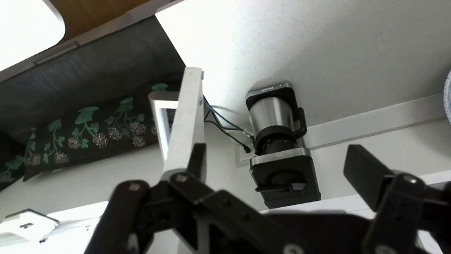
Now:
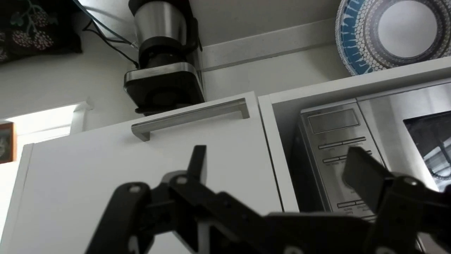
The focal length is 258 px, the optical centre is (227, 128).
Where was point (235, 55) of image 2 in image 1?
[335, 135]
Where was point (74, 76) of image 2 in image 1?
hidden
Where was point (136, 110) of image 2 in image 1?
[256, 189]
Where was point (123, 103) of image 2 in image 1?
[232, 181]
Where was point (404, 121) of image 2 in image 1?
out of view
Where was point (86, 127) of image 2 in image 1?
hidden
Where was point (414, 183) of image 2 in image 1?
on the gripper
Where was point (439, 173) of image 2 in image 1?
out of view
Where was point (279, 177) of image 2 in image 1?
out of view
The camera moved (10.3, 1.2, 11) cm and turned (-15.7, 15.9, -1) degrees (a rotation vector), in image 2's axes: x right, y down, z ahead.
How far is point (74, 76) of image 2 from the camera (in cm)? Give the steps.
In image 1: hidden, so can't triangulate
Depth ≈ 105.5 cm
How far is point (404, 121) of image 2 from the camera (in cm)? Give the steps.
In image 1: out of view, so can't triangulate
Depth ≈ 40.5 cm
